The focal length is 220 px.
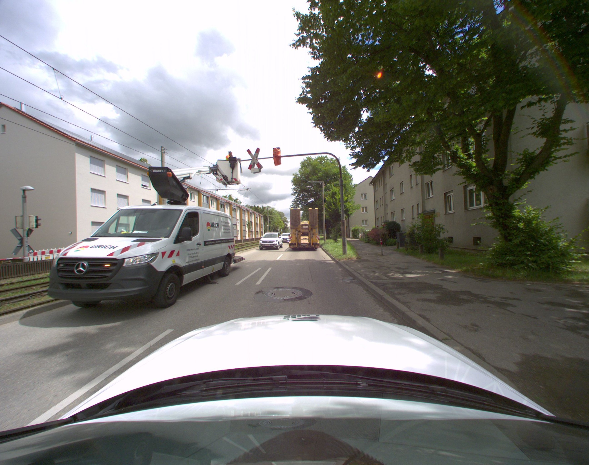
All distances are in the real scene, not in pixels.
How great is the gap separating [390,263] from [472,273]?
292 centimetres

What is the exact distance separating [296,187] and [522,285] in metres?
36.3

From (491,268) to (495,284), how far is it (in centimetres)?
190

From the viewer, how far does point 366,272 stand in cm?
765

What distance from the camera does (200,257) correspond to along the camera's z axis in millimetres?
5911

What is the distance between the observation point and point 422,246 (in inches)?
457

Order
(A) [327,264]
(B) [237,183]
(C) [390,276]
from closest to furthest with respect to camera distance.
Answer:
(C) [390,276] → (A) [327,264] → (B) [237,183]

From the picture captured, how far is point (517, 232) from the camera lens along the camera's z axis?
632 cm

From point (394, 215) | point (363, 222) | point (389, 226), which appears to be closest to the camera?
point (389, 226)

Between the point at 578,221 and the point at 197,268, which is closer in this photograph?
the point at 197,268

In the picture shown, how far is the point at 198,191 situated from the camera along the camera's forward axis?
33933 mm

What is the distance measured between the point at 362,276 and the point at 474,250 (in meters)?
7.72

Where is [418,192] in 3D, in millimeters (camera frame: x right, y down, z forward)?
(9419, -3022, 17356)

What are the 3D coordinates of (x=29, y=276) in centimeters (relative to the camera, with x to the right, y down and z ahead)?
(-1129, 187, 925)

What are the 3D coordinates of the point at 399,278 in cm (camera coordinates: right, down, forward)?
(298, 137, 653)

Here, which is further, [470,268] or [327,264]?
[327,264]

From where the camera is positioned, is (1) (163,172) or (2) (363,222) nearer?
(1) (163,172)

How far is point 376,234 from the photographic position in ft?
63.8

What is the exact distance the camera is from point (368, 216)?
43.8m

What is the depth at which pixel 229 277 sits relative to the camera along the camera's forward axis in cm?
754

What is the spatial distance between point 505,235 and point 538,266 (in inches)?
45.2

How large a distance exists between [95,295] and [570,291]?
346 inches

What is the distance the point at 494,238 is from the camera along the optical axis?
6767 millimetres
